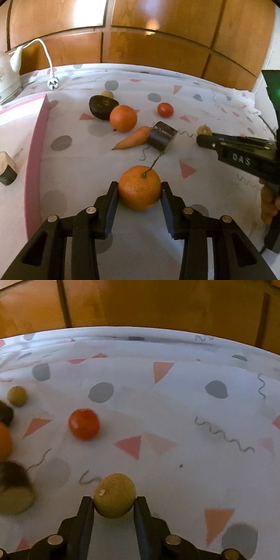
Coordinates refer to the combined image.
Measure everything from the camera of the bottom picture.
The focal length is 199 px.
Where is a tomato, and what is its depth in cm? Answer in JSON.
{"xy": [84, 424], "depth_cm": 17.0}
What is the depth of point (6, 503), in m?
0.121
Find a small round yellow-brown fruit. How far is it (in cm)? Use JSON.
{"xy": [114, 495], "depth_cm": 11.1}
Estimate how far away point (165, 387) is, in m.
0.221
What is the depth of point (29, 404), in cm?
22.7
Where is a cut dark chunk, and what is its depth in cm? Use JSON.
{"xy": [10, 489], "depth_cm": 11.7}
